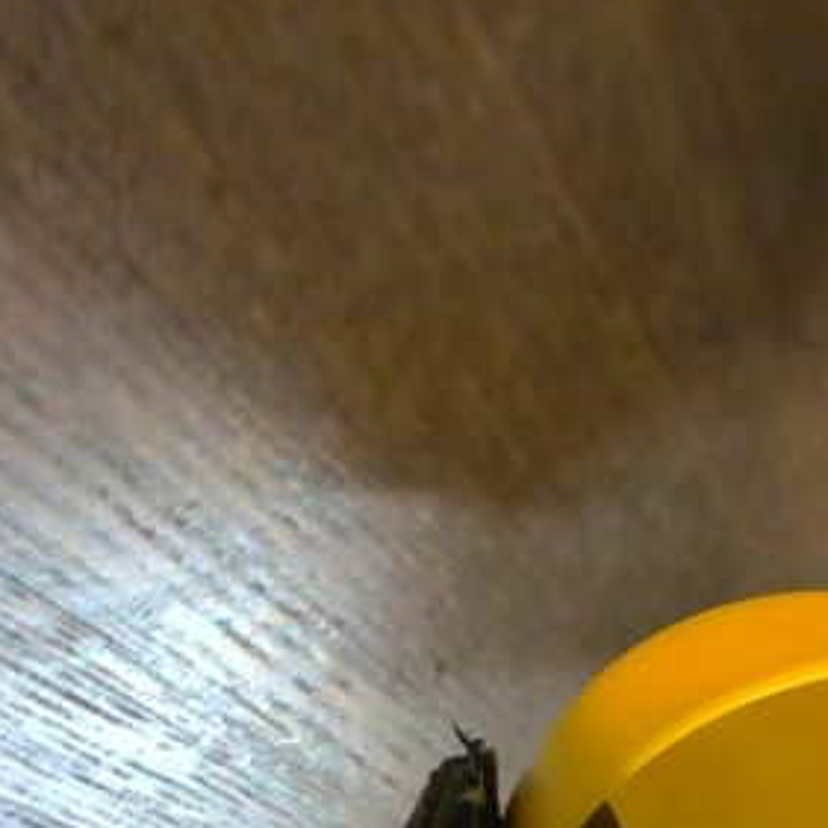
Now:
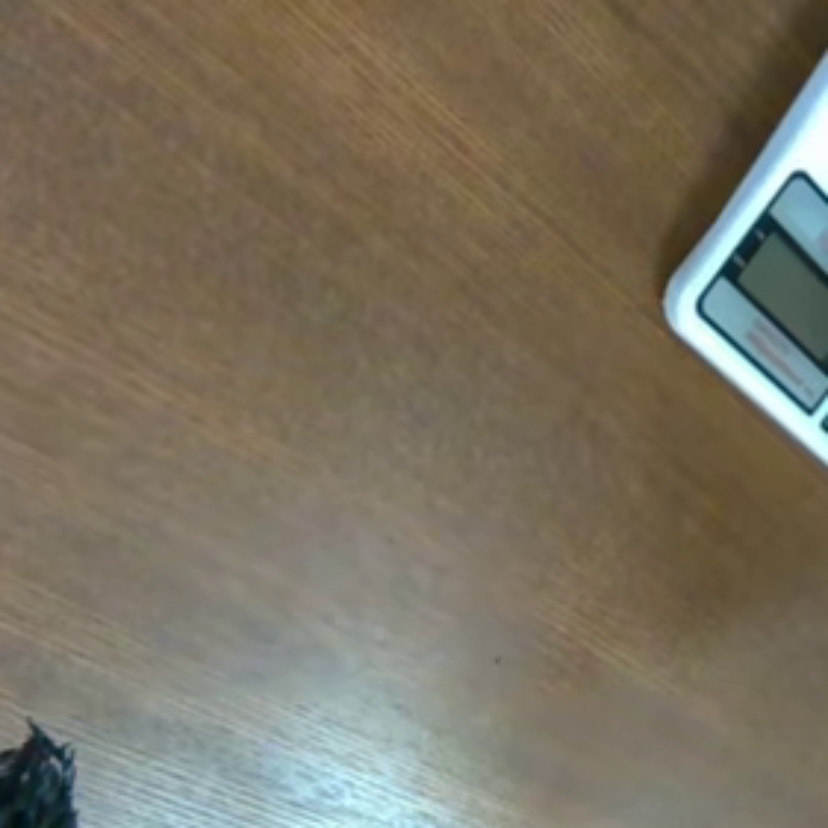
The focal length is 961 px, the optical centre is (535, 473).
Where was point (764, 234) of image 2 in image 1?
out of view
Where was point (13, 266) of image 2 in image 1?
out of view
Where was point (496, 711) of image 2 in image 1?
out of view
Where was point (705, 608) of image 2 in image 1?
out of view
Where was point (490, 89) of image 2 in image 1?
out of view
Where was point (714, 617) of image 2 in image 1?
out of view
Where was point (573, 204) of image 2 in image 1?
out of view
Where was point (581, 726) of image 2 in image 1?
out of view
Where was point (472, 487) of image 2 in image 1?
hidden
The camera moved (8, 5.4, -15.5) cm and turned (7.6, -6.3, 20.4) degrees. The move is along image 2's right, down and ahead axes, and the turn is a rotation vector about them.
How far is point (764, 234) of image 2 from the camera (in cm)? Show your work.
In image 1: out of view, so can't triangulate
Depth ≈ 30.5 cm
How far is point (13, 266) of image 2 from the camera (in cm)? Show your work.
In image 1: out of view, so can't triangulate
Depth ≈ 23.0 cm
